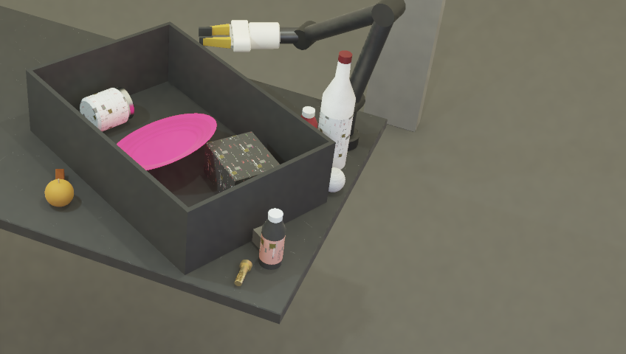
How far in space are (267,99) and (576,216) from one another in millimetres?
1635

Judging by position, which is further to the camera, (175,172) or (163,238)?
(175,172)

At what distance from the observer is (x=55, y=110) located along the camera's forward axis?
227.4cm

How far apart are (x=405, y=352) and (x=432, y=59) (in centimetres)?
119.1

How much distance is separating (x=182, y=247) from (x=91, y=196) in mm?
315

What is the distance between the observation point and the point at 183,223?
2.02 meters

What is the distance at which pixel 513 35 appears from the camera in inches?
178.37

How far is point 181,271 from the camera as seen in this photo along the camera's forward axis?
2.10 m

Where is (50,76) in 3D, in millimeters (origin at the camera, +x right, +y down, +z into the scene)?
(-602, -231, 2359)

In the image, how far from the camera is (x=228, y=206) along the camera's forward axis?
2.08m

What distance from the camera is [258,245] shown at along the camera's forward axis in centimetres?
218.2

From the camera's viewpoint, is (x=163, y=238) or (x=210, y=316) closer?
(x=163, y=238)

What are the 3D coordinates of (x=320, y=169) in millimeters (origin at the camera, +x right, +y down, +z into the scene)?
(17, -17, 2241)

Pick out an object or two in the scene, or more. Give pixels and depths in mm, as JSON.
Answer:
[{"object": "jar", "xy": [108, 108], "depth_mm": 2391}, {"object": "plate", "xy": [168, 139], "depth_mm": 2387}]

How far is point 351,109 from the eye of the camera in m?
2.33

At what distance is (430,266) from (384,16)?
1.26 meters

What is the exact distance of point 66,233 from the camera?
2.16m
